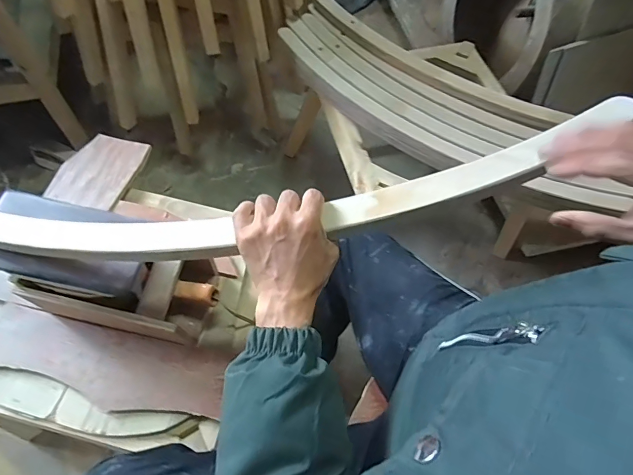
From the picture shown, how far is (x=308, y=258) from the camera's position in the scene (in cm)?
37.7

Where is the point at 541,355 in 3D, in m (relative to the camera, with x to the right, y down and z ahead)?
(0.099, 0.052, 0.172)

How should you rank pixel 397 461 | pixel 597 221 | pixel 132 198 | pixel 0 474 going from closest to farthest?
pixel 397 461 → pixel 597 221 → pixel 0 474 → pixel 132 198

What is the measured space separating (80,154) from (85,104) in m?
0.597

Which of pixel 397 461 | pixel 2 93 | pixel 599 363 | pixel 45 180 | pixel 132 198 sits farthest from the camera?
pixel 45 180

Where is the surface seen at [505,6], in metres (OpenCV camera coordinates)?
(0.625, -0.764, 1.286)

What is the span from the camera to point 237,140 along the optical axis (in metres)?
1.349

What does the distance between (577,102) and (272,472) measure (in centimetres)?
136.4

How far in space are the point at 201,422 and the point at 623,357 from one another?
1.927 ft

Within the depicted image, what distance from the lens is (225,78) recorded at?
1465 millimetres

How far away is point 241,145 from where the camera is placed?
1.360 m

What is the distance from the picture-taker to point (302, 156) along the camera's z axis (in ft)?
4.343

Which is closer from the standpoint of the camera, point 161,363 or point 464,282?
point 161,363

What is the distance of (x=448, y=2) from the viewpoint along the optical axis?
1382 millimetres

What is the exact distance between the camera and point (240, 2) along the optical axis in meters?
0.953

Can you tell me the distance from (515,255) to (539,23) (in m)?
0.645

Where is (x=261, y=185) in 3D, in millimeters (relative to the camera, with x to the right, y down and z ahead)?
(-183, -172, 1259)

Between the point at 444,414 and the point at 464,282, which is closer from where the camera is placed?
the point at 444,414

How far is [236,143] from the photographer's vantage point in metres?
1.356

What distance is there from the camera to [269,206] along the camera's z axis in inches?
15.91

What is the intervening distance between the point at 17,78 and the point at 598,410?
1.324 meters

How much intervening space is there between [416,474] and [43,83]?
127.8 centimetres

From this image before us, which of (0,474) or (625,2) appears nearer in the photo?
(0,474)
